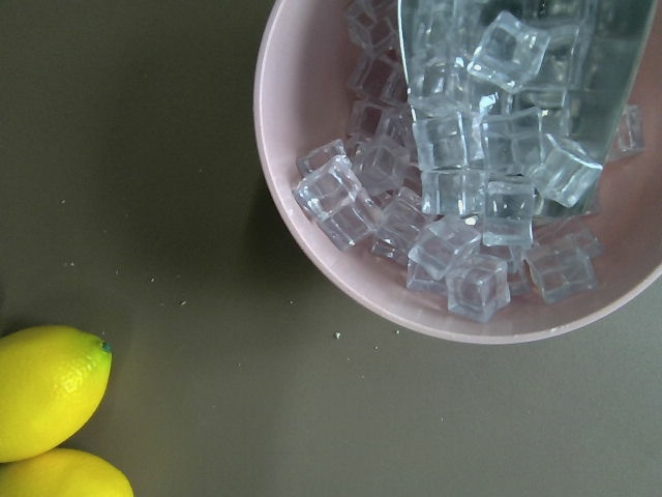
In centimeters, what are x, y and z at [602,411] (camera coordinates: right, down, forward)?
(17.3, 10.6, 30.6)

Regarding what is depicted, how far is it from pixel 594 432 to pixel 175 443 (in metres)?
0.270

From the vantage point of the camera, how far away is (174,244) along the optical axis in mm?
303

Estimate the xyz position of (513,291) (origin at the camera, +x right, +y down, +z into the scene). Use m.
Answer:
(0.088, 0.022, 0.232)

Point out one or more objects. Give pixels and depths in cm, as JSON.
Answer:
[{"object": "pink bowl", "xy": [284, 123], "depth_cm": 23.0}]

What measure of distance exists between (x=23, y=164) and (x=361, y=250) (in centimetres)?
22.2

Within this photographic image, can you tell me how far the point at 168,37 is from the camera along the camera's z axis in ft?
0.975

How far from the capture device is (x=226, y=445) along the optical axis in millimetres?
308

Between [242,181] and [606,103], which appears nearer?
[606,103]

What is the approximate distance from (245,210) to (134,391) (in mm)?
136

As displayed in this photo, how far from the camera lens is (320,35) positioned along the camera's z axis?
0.240m

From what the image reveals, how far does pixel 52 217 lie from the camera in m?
0.303

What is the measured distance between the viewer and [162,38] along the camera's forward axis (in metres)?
0.297

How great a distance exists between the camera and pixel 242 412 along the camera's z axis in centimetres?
30.7

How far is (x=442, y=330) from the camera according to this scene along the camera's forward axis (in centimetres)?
20.4

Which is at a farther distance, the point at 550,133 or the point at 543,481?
the point at 543,481

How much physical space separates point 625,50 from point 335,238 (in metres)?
0.150

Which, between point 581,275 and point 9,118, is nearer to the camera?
point 581,275
